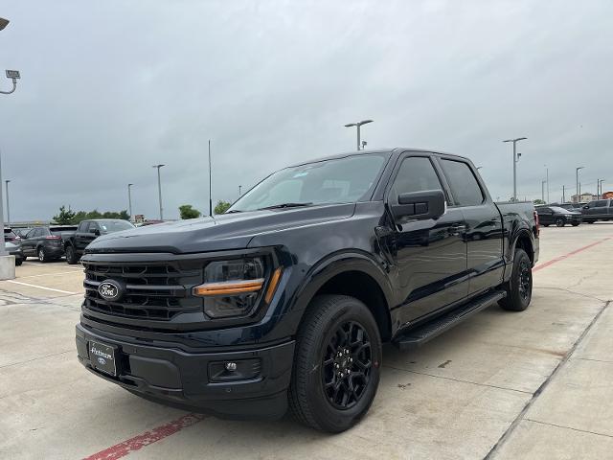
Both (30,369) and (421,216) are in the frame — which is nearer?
(421,216)

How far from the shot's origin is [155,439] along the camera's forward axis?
301 centimetres

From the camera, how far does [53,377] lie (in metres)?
4.33

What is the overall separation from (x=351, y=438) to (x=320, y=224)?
51.1 inches

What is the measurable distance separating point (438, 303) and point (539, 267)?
24.6ft

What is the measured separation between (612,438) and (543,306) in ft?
12.5

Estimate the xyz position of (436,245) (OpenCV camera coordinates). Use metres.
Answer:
(1.04, 0.13, 3.84)

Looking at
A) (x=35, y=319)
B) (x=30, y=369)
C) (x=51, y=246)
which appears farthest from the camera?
(x=51, y=246)

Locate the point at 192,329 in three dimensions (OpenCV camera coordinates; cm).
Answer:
(-60, 52, 251)

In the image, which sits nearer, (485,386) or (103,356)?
(103,356)

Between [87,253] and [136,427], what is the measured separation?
1.22 meters

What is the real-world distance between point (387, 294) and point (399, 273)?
0.21 meters

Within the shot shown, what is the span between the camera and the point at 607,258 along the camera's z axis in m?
11.6

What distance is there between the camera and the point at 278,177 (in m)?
4.52

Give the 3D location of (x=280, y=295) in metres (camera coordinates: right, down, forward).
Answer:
(-0.14, 0.35, 2.55)

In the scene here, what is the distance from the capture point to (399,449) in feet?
8.91

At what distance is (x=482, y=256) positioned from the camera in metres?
4.65

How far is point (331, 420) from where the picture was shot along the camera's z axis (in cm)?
280

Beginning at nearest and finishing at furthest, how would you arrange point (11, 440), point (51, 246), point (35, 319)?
point (11, 440)
point (35, 319)
point (51, 246)

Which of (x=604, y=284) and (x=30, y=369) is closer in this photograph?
(x=30, y=369)

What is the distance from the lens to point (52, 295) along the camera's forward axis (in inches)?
368

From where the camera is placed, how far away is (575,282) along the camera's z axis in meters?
8.13

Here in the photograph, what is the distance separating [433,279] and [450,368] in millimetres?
817
